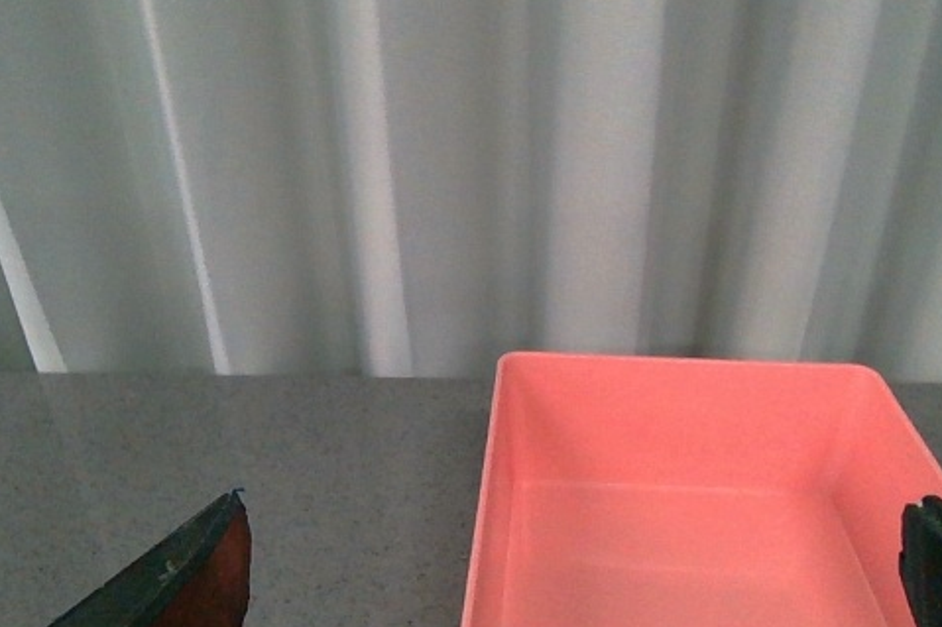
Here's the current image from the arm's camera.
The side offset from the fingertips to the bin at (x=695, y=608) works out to 10.6 centimetres to the right.
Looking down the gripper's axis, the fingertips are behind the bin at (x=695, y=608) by 24.1 centimetres.
